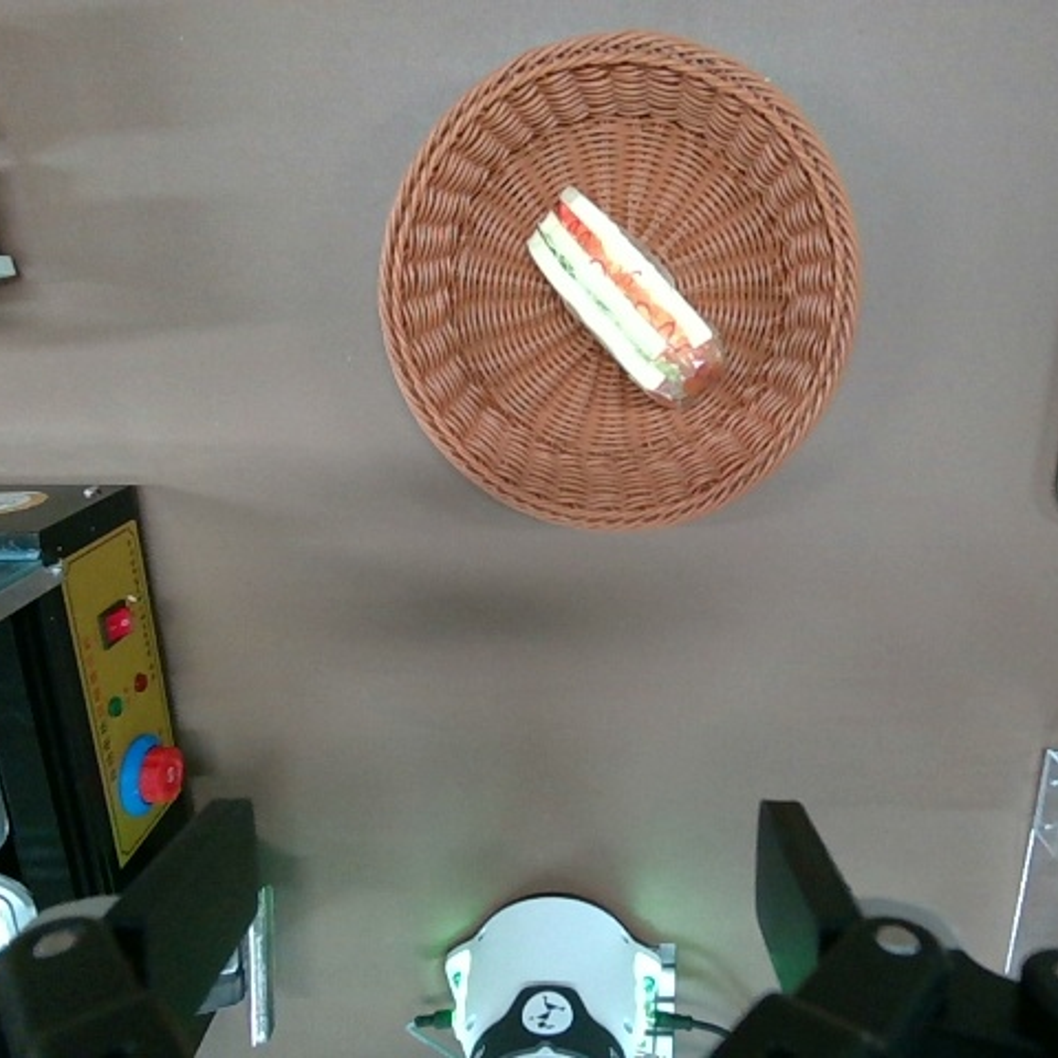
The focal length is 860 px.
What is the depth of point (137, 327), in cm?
58.6
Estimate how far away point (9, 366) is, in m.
0.597
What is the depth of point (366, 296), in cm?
57.7
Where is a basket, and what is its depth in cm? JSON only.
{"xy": [699, 159], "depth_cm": 53.4}
